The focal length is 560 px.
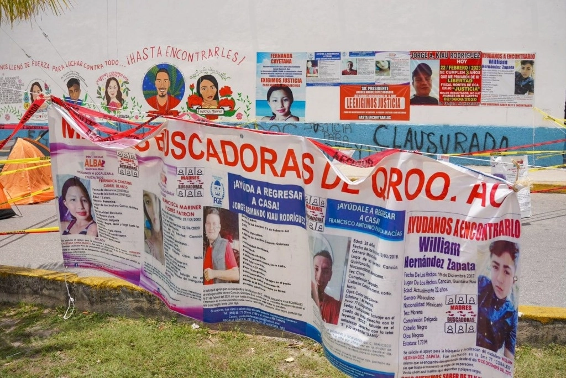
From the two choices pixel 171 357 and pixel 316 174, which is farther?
pixel 171 357

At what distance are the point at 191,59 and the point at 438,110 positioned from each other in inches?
287

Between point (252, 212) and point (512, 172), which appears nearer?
point (252, 212)

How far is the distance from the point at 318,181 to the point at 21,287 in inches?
142

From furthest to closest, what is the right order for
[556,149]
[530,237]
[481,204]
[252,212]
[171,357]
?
[556,149], [530,237], [171,357], [252,212], [481,204]

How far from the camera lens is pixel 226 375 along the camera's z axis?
4.00 m

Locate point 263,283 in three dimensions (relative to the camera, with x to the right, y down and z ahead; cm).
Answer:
(-12, 59, 353)

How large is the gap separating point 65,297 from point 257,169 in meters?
2.82

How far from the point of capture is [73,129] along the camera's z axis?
4.28 m

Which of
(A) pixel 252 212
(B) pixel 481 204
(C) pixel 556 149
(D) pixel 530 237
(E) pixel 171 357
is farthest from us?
(C) pixel 556 149

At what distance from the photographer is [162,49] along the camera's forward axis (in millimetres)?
16875

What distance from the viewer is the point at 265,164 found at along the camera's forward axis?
133 inches

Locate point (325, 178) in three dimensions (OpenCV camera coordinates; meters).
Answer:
(0.24, -0.06, 3.16)

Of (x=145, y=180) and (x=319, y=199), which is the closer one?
(x=319, y=199)

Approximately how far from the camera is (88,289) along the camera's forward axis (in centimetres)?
508

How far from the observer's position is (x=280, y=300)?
3.49 metres

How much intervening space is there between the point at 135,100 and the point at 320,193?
1524 cm

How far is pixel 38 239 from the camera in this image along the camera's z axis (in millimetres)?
8586

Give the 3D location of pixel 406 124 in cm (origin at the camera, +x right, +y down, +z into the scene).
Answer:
(345, -181, 1572)

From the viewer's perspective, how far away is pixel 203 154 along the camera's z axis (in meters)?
3.62

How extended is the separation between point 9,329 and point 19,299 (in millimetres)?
563

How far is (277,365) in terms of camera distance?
4145mm

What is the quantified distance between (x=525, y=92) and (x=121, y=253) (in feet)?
44.7
